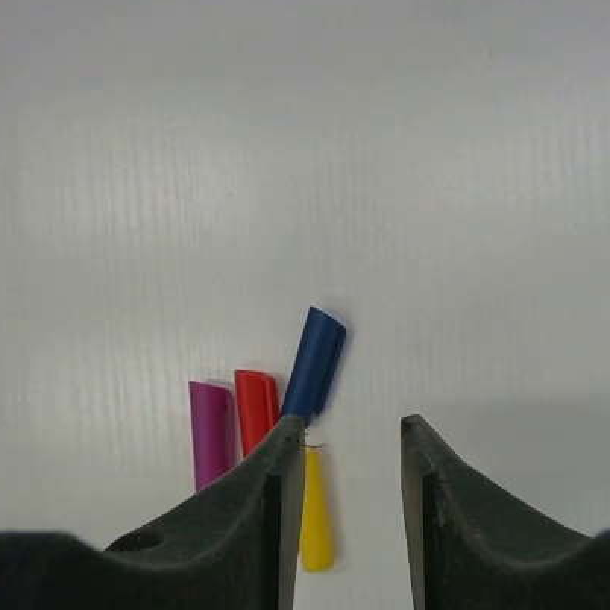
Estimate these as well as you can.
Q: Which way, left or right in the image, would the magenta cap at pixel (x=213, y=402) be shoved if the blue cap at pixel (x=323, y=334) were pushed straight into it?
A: Left.
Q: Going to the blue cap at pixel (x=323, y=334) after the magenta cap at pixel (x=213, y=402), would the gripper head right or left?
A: Right.
